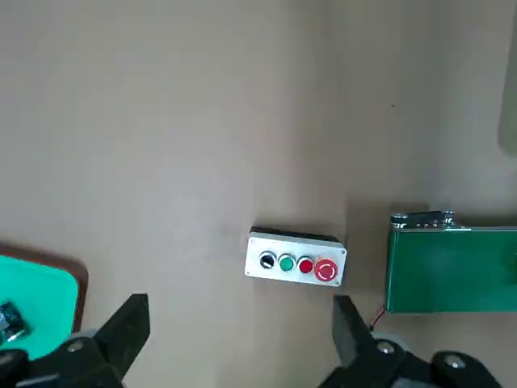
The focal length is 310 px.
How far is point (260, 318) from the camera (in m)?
0.633
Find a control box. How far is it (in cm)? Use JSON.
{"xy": [300, 258], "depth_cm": 53.5}
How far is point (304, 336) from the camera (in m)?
0.641
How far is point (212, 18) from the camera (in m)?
0.531
